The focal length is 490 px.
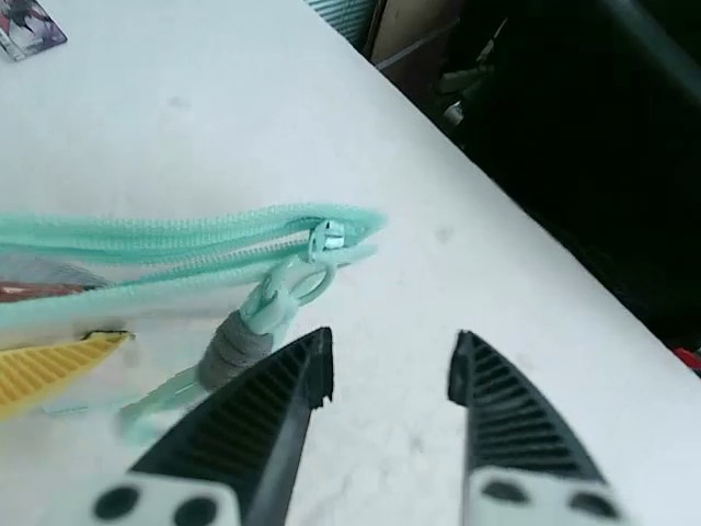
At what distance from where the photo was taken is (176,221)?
36.9 centimetres

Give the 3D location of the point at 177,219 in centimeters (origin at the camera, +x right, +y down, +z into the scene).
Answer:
(-13.8, -3.3, 37.0)

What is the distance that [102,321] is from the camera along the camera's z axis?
1.030ft

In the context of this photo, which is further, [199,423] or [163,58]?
[163,58]

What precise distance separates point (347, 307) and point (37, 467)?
0.710 ft

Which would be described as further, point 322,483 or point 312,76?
point 312,76

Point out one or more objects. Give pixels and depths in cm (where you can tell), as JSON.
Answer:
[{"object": "card", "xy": [27, 27], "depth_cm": 38.7}, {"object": "slider", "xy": [325, 237]}, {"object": "grey knot", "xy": [236, 345]}]

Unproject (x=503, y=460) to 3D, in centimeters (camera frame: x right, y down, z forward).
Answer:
(2.5, 3.5, 8.7)

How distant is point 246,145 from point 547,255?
303 millimetres

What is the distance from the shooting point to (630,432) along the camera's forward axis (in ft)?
1.386

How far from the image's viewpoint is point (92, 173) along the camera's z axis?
364 mm

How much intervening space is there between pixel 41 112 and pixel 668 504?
1.915ft

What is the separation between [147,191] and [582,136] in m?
0.413

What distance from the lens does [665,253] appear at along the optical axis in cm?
52.5

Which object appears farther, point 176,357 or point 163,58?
point 163,58

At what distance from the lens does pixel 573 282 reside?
19.05 inches

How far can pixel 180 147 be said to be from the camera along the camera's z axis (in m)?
0.402

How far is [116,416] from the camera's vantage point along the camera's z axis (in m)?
0.297
